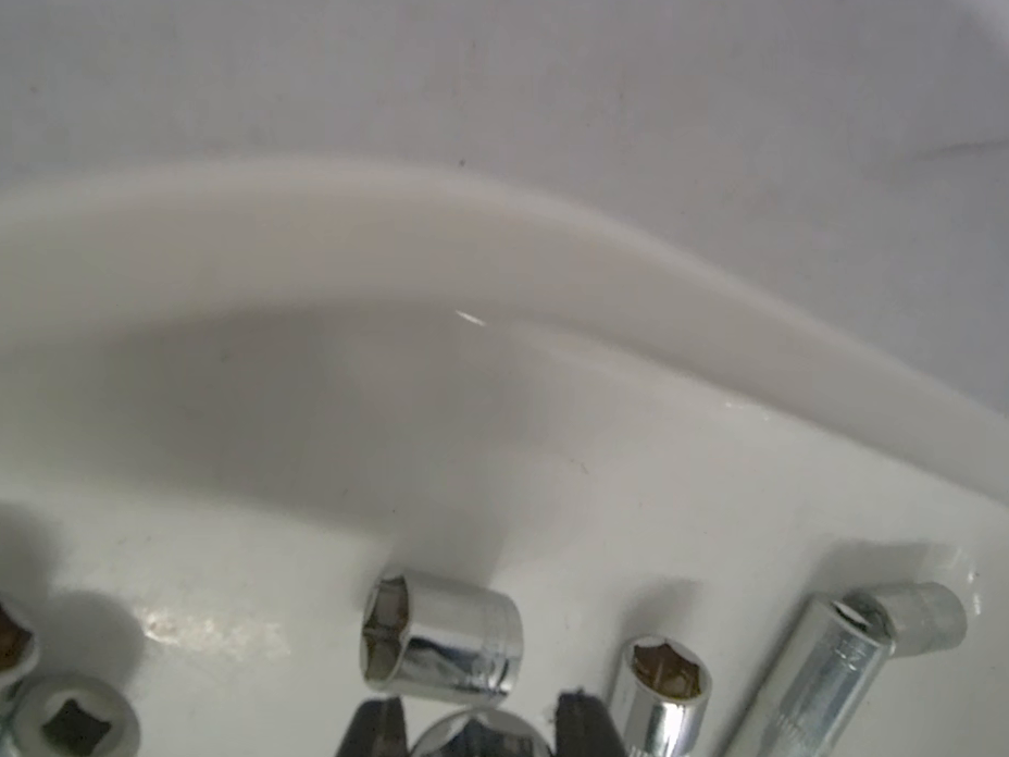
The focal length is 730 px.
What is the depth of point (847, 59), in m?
0.119
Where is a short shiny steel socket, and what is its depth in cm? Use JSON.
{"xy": [440, 647], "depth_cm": 11.1}
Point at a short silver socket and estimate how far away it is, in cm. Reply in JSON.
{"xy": [664, 679], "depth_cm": 13.6}
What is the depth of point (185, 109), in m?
0.086
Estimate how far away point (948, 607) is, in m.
0.164
